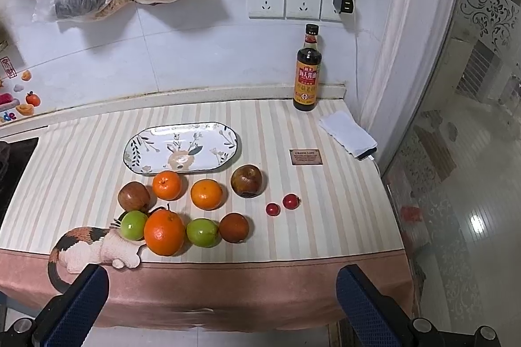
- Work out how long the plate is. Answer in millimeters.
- 278 mm
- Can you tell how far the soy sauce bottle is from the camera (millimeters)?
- 588 mm
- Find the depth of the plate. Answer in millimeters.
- 654 mm
